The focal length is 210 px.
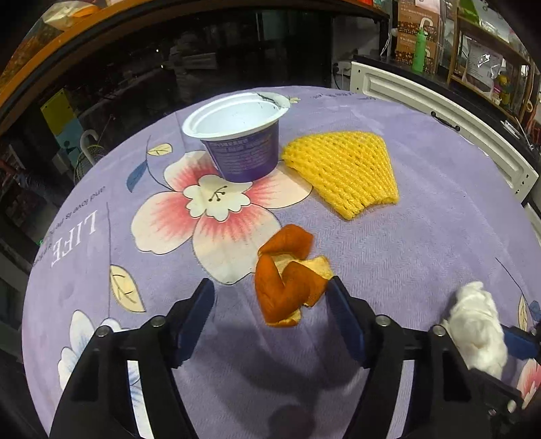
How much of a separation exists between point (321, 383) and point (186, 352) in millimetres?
76

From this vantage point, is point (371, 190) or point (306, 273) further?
point (371, 190)

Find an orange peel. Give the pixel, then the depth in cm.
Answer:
(287,280), 10.9 cm

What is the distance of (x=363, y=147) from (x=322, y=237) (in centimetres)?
9.4

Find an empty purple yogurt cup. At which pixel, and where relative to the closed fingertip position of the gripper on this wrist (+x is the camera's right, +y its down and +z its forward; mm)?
(239, 141), offset (-23, -98, 14)

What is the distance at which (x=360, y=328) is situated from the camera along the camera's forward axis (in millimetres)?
70

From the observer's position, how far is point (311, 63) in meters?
0.969

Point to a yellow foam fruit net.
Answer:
(345, 172)

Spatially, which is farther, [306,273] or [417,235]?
[417,235]

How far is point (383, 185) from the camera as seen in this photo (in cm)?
15.1

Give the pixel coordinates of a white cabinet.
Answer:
(439, 111)

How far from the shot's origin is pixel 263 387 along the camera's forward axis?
0.091m

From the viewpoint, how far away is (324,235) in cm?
14.5

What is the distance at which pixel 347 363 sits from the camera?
0.311 feet

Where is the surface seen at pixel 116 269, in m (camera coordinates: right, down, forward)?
(-0.136, 0.038, 0.142)

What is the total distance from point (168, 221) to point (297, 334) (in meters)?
0.138

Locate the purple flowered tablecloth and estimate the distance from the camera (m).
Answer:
(423, 236), 0.134 m

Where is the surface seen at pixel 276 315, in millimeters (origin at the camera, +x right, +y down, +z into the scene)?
(3, 47, 103)

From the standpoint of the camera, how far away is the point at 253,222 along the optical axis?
0.157m

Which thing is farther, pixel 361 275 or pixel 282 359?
pixel 361 275

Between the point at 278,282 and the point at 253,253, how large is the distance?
1.61 inches

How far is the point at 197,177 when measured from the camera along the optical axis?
0.195 metres
